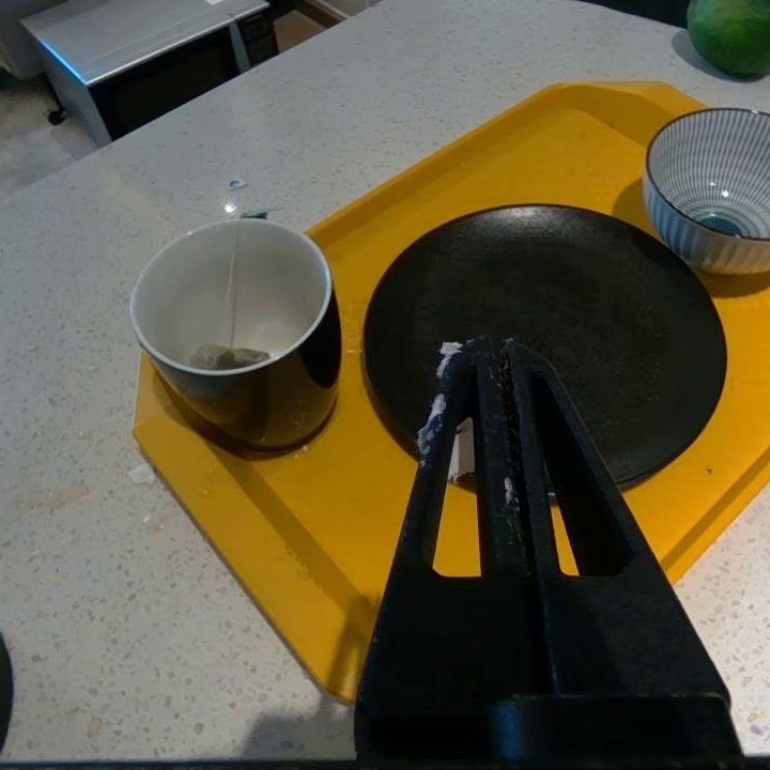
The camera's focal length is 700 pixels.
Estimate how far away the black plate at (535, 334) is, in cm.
39.7
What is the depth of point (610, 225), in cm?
44.7
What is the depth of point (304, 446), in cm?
37.8
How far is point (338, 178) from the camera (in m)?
0.505
